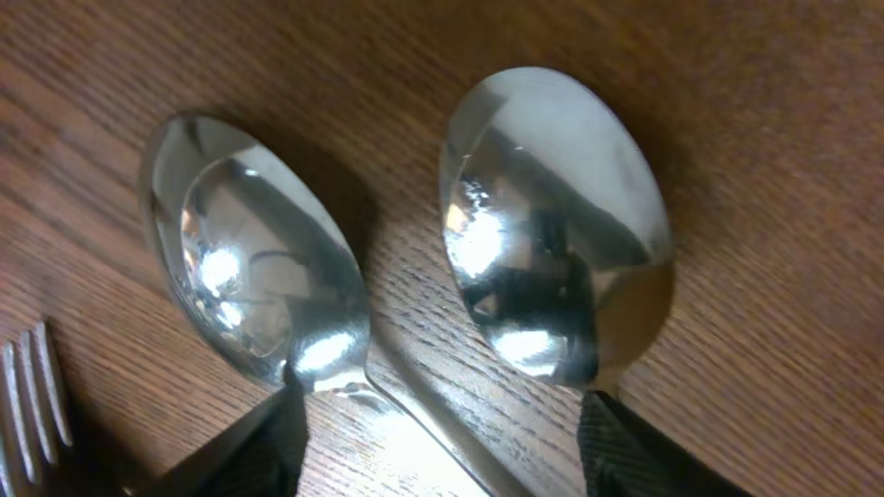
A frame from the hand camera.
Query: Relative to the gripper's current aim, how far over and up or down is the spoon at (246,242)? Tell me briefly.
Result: Move 39 millimetres to the left and 34 millimetres up to align with the spoon at (246,242).
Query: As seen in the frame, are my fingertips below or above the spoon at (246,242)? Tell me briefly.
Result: The fingertips appear below the spoon at (246,242) in the frame.
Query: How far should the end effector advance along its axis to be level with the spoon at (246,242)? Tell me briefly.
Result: Looks like 11 millimetres.
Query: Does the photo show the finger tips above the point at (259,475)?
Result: Yes.
